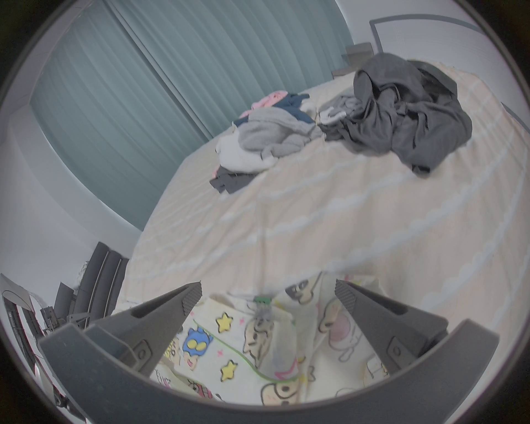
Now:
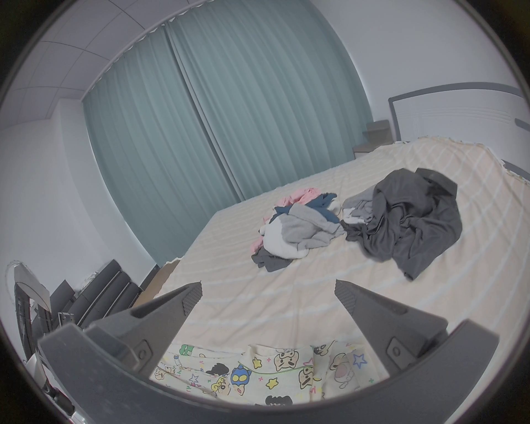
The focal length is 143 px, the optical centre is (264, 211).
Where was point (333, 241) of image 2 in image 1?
[308, 145]
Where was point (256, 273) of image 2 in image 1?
[216, 199]
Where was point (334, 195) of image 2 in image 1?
[306, 96]
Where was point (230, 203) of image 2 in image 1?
[198, 146]
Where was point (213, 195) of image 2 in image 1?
[178, 142]
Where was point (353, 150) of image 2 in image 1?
[332, 74]
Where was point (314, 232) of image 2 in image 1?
[283, 137]
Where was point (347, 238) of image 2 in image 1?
[327, 139]
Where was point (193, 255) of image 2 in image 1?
[161, 205]
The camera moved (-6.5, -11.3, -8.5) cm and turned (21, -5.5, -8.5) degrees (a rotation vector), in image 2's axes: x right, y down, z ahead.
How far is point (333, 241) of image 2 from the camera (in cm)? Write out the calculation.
Match in image 1: (308, 145)
Lens distortion: too large to triangulate
Depth ~ 42.2 cm
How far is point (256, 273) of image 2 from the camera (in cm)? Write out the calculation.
Match in image 1: (216, 199)
Lens distortion: small
With the camera's turn undone = (216, 199) rotated by (-21, 5.5, 8.5) degrees = (228, 246)
Disparity in x = 228 - 256 = -28 px
Pixels from centre = 228 - 264 = -36 px
Depth = (focal length * move right - pixels from centre * move ahead) / disparity = (143 * (-6.5) - (-36) * (-8.5)) / (-28) = (-929.5 - 306) / (-28) = -1235.5 / (-28) = 44.1 cm
